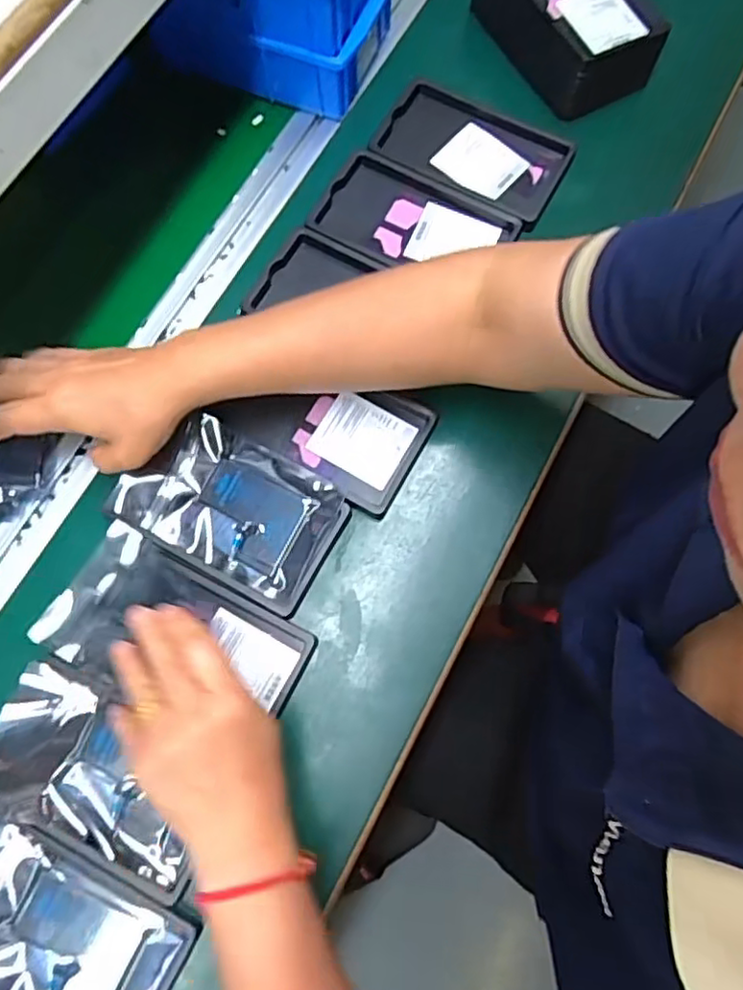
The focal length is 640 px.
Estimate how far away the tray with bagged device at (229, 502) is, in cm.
46.8
